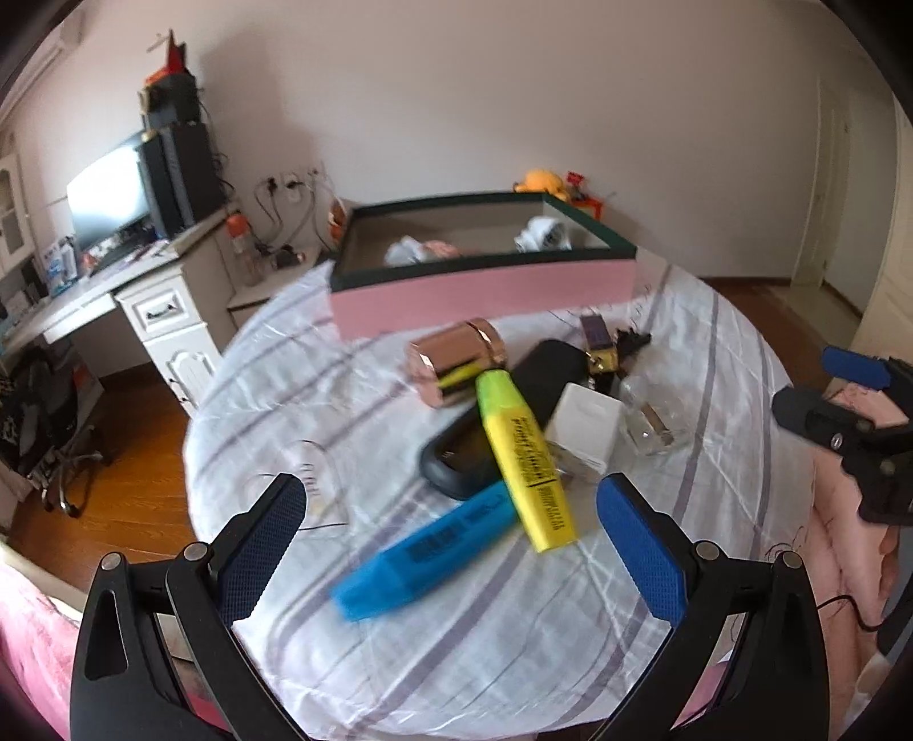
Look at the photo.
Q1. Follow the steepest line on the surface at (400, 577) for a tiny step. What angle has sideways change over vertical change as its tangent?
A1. About 70°

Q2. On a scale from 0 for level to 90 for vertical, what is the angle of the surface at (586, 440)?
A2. About 4°

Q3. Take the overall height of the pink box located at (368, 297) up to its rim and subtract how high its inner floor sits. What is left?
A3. About 2.0 inches

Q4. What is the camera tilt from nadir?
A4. About 49°

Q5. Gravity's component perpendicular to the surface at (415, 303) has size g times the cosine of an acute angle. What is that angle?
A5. About 88°

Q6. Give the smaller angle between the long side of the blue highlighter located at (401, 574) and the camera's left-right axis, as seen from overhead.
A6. About 39°

